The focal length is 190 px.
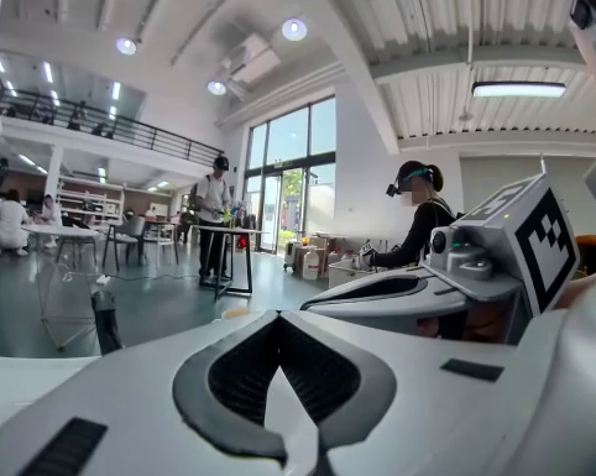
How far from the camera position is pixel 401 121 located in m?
2.50

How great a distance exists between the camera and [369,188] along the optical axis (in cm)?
348.5

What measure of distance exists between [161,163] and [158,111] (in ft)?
5.88

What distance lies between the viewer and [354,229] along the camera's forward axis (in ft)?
12.01

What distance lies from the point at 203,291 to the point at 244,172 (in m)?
4.92

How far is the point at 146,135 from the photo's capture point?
4.05 metres

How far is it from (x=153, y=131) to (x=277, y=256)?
5.39m

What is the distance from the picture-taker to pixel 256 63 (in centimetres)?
361.0

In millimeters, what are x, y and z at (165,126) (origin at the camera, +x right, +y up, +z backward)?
(-4187, 3473, -4423)

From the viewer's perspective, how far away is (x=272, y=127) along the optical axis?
5336 millimetres

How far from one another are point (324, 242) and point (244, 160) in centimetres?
424.8

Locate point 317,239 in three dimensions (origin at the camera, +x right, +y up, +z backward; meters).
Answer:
(0.385, -0.027, -3.768)

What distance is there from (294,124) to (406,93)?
12.008 feet

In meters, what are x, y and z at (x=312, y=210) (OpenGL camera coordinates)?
(0.351, 0.661, -4.529)

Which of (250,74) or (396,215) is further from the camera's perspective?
(250,74)

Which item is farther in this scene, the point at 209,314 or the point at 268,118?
the point at 268,118

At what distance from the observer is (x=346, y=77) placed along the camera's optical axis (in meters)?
3.53

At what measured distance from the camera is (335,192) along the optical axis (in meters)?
3.88

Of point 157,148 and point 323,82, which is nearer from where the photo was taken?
point 323,82

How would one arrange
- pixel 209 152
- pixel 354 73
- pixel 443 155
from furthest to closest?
pixel 209 152
pixel 443 155
pixel 354 73

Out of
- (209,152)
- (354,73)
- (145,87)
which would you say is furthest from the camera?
(209,152)

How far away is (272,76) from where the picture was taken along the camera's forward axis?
14.341 feet

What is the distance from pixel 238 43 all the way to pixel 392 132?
4895 mm
